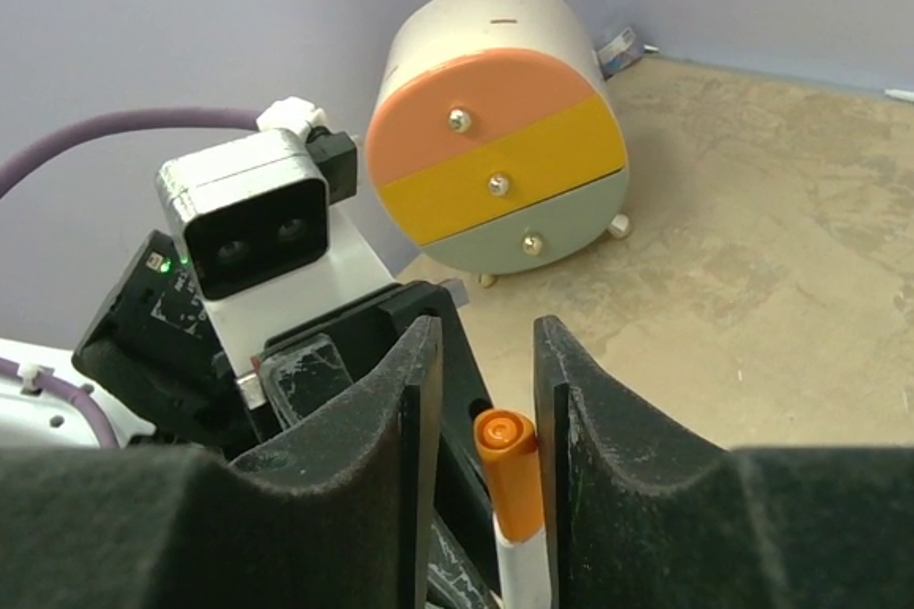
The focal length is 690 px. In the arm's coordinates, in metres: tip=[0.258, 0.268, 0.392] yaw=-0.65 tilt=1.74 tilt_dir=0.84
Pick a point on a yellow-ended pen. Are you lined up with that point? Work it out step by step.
Yellow-ended pen: pixel (502, 428)
Spot straight below the gripper: below the picture
Gap right in the picture: about 0.001 m
Gap up in the picture: about -0.023 m, ignoring height (the point only appears above the landing spot because of the viewpoint)
Picture right, in the arm's axes = (cos(yaw), sin(yaw)) = (cos(-0.65), sin(-0.65)) = (0.796, -0.605)
Picture up, in the arm's axes = (-sin(yaw), cos(yaw)) = (0.605, 0.796)
Move = gap right * picture right + gap up * picture up = 0.001 * (0.796, -0.605) + (-0.023) * (0.605, 0.796) = (-0.013, -0.019) m
Target = tip + move = (0.258, 0.268) + (-0.013, -0.019) = (0.245, 0.249) m
Distance to move = sqrt((-0.013)^2 + (-0.019)^2) = 0.023 m
Lined up (within 0.02 m)? 0.023 >= 0.02, so no
